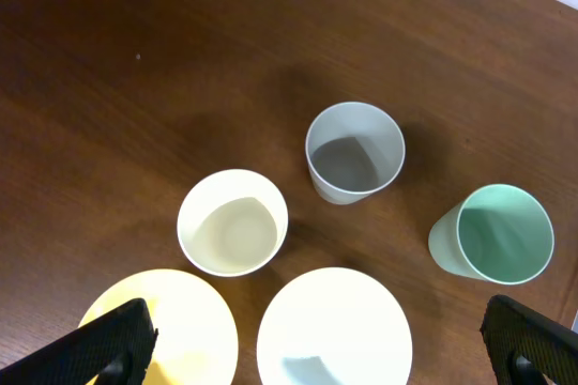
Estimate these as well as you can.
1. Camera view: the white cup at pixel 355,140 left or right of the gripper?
right
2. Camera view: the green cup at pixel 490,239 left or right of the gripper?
right
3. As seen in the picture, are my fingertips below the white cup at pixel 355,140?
yes
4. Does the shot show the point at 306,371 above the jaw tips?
no
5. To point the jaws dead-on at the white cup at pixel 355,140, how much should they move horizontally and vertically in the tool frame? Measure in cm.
right: 3.2 cm, down: 2.8 cm
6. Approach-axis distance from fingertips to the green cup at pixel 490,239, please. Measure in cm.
20.7 cm
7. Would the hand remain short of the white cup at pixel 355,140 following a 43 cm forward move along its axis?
no
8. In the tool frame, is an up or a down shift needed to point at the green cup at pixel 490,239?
down
